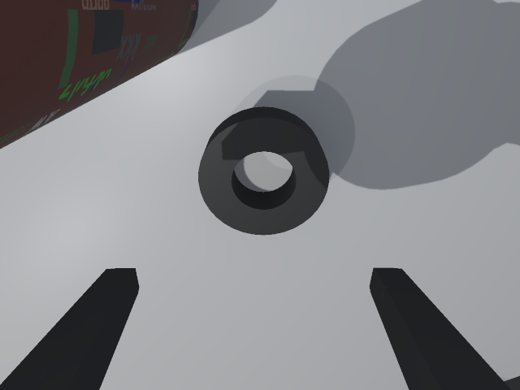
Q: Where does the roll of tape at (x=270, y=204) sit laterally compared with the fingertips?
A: 0.008 m right
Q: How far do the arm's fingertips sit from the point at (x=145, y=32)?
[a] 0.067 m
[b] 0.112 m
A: a
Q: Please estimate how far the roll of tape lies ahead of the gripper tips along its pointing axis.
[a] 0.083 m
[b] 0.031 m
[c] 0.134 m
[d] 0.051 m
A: a
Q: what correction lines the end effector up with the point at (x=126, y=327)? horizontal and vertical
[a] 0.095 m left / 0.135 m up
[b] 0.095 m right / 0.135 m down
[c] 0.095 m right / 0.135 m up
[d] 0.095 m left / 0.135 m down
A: d
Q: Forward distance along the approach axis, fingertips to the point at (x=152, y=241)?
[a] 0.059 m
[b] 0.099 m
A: b
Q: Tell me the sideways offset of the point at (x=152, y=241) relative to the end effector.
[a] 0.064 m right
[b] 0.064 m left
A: b
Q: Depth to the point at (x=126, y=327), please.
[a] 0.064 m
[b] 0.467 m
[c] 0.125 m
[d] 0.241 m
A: d
